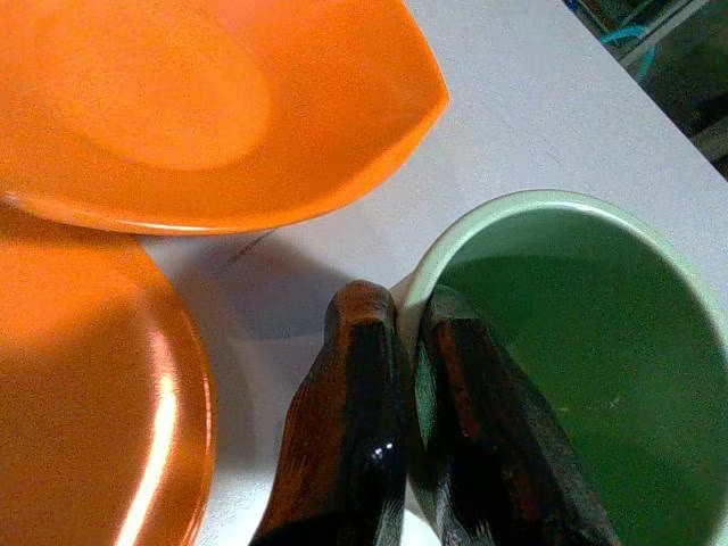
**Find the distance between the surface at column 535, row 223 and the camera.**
4.0 inches

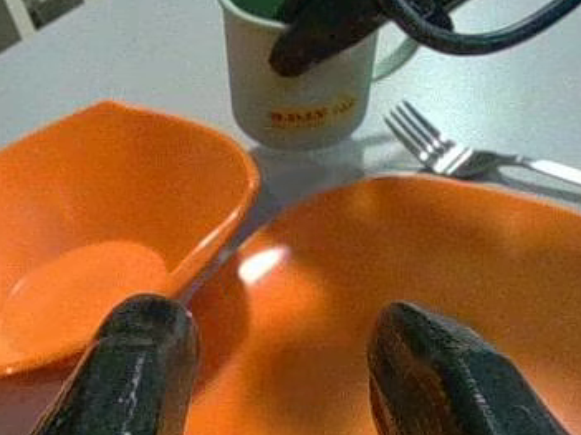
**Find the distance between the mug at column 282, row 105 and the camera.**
13.0 inches

